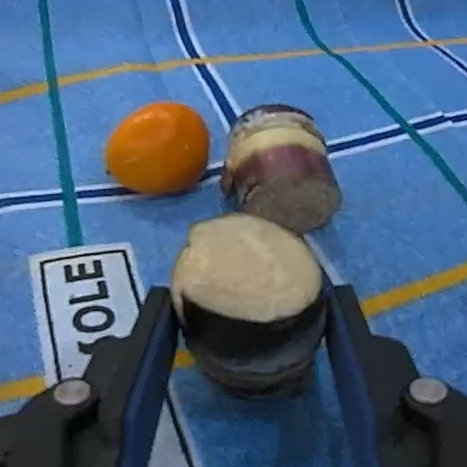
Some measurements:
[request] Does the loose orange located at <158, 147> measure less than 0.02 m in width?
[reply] no
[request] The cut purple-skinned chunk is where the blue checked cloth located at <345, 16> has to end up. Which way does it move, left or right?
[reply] left
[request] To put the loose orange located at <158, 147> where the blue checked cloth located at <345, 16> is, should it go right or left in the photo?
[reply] right
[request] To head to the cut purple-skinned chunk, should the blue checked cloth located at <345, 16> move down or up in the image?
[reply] down
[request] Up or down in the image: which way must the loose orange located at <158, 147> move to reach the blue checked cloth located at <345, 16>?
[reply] up
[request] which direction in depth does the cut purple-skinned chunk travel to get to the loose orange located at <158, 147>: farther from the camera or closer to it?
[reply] farther
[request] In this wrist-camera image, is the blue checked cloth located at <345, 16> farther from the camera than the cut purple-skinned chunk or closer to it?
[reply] farther
